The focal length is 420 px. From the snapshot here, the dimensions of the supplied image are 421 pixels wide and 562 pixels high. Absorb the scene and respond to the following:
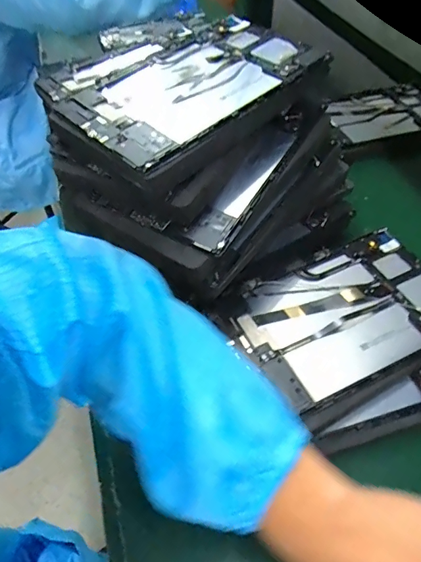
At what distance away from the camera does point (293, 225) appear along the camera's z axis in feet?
1.485

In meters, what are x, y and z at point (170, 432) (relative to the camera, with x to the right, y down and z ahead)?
(-0.023, 0.089, 0.246)

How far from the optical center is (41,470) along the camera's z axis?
1035mm

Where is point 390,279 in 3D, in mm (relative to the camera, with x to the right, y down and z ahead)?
(192, -2, 445)

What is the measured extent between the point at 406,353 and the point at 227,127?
0.263 metres

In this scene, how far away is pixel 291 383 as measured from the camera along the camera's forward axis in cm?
37.2

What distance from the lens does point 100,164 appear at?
373mm

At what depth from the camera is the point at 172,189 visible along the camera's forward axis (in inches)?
13.77

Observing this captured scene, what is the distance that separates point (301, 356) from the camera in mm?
392

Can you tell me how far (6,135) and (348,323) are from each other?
39.58 inches

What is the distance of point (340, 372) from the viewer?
379mm

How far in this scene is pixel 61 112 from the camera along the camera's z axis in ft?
1.284

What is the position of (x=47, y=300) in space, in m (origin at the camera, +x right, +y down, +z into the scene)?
(-0.098, 0.012, 0.251)

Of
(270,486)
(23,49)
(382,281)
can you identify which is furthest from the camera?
(23,49)

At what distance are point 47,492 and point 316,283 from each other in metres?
0.935

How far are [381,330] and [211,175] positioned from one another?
220 mm

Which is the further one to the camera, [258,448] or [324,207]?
[324,207]

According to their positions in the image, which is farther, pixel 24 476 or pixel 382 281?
pixel 24 476

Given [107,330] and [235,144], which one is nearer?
[107,330]

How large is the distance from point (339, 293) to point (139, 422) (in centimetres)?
26.6

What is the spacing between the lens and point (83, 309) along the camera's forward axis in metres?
0.248

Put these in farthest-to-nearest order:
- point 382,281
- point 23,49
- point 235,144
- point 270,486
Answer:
point 23,49 → point 382,281 → point 235,144 → point 270,486

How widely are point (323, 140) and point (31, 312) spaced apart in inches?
13.68
